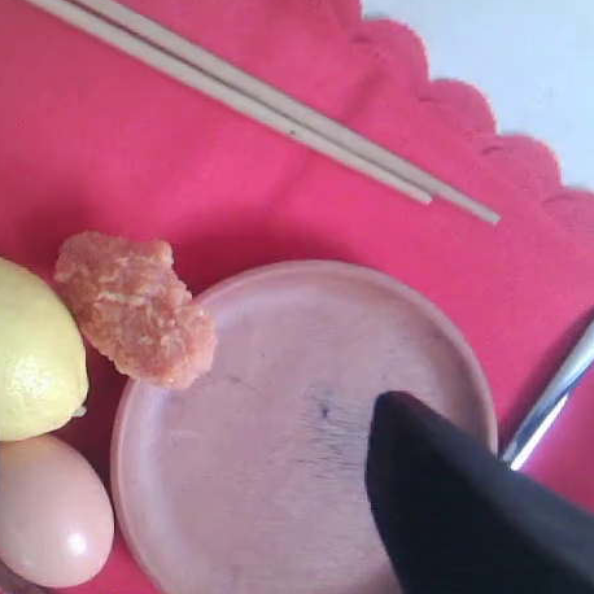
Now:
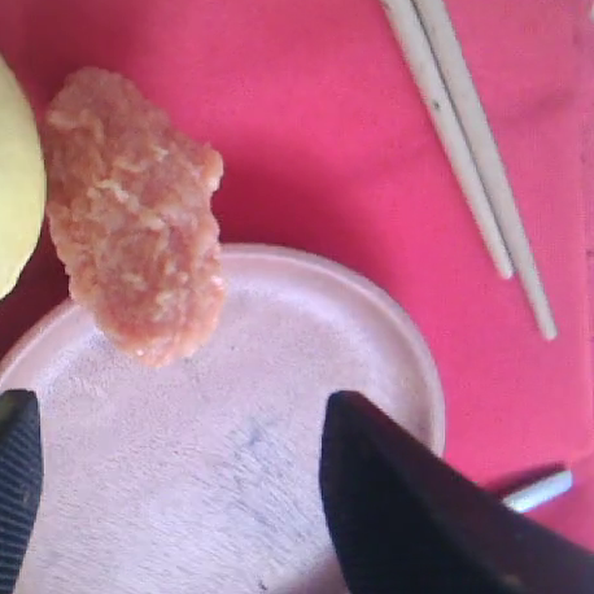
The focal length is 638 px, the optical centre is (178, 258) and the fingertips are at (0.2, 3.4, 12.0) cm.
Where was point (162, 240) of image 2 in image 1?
[148, 308]
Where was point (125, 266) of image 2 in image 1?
[136, 335]
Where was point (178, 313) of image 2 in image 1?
[179, 344]
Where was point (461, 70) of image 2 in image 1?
[294, 104]
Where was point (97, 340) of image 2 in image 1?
[167, 397]
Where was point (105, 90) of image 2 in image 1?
[80, 245]
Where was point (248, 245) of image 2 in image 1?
[220, 283]
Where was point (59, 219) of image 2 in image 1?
[90, 332]
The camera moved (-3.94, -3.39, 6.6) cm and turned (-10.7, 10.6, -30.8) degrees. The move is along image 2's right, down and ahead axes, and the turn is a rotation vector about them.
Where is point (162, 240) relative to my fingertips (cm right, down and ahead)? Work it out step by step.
Same point in image 1: (148, 308)
Lens distortion: small
Without the rotation = (148, 308) rotated by (10.7, -10.6, 30.8) degrees = (42, 138)
Shift in x = 42 − 162 = -120 px
Pixels from centre = 42 − 178 = -136 px
Depth = (focal length × move right − pixels from centre × move ahead) ÷ shift = (638 × (-3.94) − (-136) × 6.6) ÷ (-120) = (-2513.72 − (-897.6)) ÷ (-120) = -1616.12 ÷ (-120) = 13.5 cm
Right of the camera = (x − centre x) × depth ÷ focal length = (162 − 178) × 13.5 ÷ 638 = -0.3 cm
Down from the camera = (y − centre y) × depth ÷ focal length = (240 − 258) × 13.5 ÷ 638 = -0.4 cm
From the fingertips = (right, down, depth) − fingertips = (-0.3, -0.4, 13.5) − (0.2, 3.4, 12.0) = (-0.5, -3.8, 1.5) cm
Between the fingers? no
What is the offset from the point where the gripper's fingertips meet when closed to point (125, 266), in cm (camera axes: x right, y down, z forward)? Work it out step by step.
Same point in image 1: (136, 335)
Lens distortion: small
Without the rotation = (136, 335) rotated by (10.7, -10.6, 30.8) degrees = (17, 156)
Shift in y = 156 − 266 = -110 px
Pixels from centre = 156 − 258 = -102 px
Depth = (focal length × move down − pixels from centre × move ahead) ÷ shift = (638 × (-3.39) − (-102) × 6.6) ÷ (-110) = (-2162.82 − (-673.2)) ÷ (-110) = -1489.62 ÷ (-110) = 13.5 cm
Right of the camera = (x − centre x) × depth ÷ focal length = (125 − 178) × 13.5 ÷ 638 = -1.1 cm
Down from the camera = (y − centre y) × depth ÷ focal length = (266 − 258) × 13.5 ÷ 638 = 0.2 cm
From the fingertips = (right, down, depth) − fingertips = (-1.1, 0.2, 13.5) − (0.2, 3.4, 12.0) = (-1.3, -3.2, 1.5) cm
Between the fingers? no
